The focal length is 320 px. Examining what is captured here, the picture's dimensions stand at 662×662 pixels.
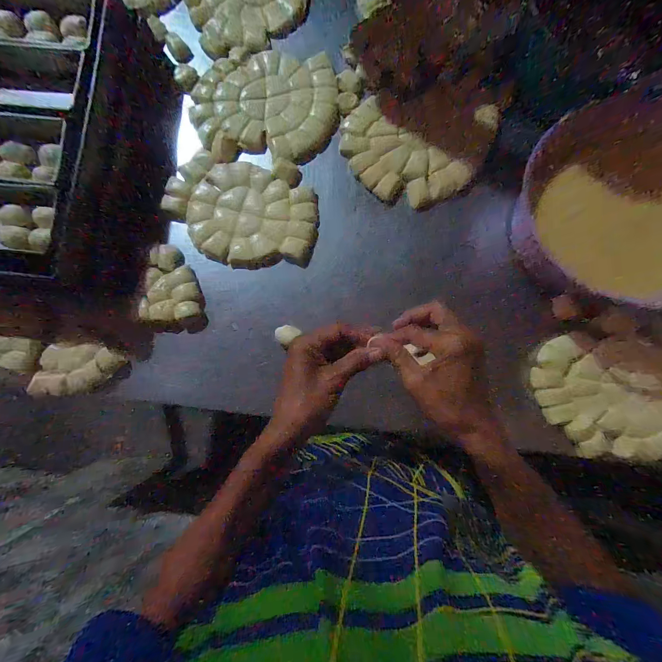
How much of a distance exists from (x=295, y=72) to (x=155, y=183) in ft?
0.987

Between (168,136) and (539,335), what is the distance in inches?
27.52

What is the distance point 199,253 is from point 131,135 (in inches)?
7.96

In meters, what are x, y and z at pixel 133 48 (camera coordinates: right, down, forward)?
(-0.300, -0.429, 0.485)

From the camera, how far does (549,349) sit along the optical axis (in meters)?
0.495

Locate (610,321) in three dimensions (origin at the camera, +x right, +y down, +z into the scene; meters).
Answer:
(0.420, -0.015, 0.479)

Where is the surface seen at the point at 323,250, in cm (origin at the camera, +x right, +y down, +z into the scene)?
(-1.3, -13.2, 52.2)

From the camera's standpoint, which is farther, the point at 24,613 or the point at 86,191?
the point at 86,191

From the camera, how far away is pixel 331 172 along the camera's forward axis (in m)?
0.534

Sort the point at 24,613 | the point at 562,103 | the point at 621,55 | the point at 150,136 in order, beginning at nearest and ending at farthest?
1. the point at 24,613
2. the point at 621,55
3. the point at 562,103
4. the point at 150,136

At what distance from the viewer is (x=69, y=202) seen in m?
0.431

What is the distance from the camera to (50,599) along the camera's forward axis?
0.279m

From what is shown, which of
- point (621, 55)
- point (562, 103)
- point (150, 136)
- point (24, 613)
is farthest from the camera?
point (150, 136)

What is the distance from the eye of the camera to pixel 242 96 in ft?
1.726

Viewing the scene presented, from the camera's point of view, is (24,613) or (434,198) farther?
(434,198)

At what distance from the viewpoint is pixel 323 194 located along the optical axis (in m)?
0.532

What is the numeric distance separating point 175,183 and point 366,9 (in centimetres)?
44.2

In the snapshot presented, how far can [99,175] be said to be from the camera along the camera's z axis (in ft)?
1.504

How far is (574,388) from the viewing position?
1.605 ft

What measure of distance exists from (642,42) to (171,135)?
2.249 ft

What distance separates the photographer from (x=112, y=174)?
1.554 feet

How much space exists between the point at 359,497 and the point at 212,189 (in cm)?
49.9
